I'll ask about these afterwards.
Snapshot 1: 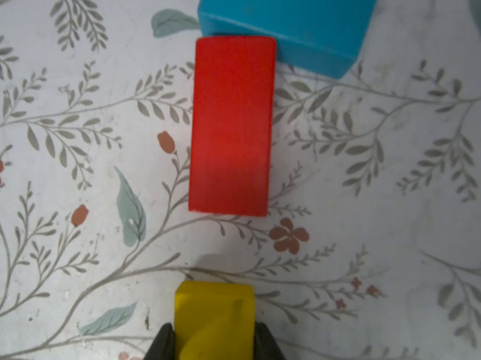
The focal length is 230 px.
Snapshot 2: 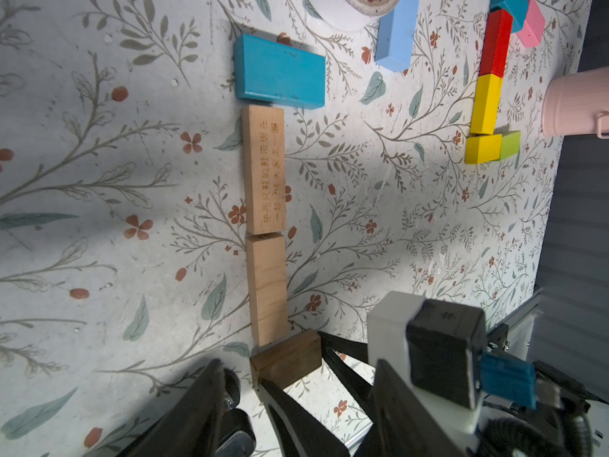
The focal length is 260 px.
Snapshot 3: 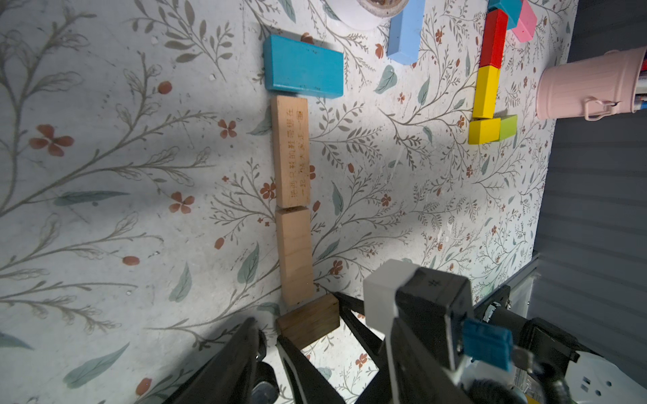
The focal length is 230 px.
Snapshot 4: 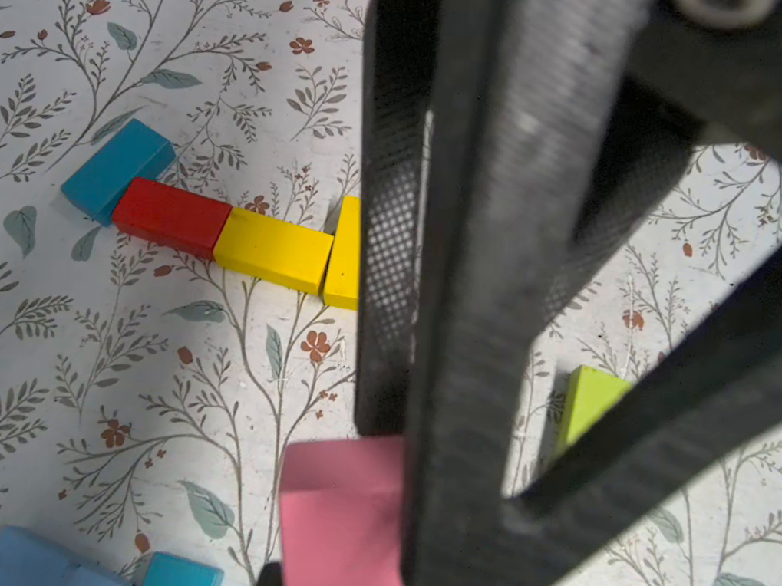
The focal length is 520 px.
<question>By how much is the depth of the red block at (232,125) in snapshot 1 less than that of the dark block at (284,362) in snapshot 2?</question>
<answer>11.1 cm</answer>
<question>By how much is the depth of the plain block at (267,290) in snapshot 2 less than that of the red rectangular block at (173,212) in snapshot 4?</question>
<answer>11.0 cm</answer>
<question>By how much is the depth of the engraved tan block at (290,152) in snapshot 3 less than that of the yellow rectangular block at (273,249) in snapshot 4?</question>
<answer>11.7 cm</answer>
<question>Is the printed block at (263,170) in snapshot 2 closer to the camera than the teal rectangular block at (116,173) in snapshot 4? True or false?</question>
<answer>true</answer>
